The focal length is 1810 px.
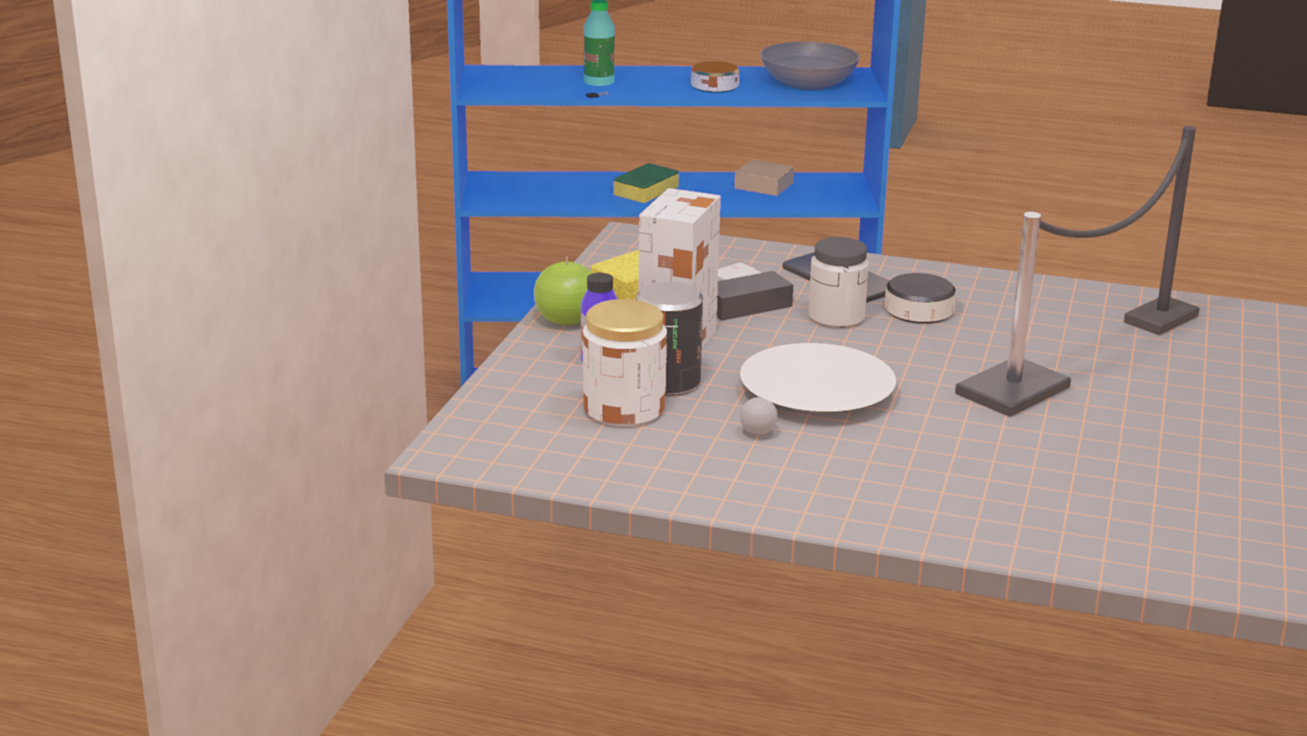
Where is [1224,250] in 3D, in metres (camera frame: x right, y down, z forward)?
(1.322, -0.271, 4.192)

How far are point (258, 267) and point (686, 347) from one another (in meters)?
0.539

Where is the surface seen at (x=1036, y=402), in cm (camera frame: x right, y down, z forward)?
(42.4, 3.8, 200.2)

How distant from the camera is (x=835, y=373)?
2.062 meters

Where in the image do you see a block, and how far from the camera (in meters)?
[752,295], 2.204 meters

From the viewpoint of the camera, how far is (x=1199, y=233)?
4.286 m

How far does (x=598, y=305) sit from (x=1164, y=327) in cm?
71.2

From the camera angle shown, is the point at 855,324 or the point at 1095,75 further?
the point at 1095,75

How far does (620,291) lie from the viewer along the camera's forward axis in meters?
2.221

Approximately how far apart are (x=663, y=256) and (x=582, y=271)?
14.6 cm

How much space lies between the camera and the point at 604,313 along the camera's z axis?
1.929 meters

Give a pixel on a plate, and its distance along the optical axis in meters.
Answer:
(818, 377), 2.050 meters

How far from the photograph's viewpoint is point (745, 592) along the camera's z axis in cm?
285.2

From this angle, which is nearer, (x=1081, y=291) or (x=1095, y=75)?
(x=1081, y=291)

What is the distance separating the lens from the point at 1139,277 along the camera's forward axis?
4037 millimetres

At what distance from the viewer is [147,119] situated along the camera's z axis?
187.0cm

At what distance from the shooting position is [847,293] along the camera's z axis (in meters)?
2.158

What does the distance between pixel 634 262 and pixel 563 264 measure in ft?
0.427

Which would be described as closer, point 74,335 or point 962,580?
point 962,580
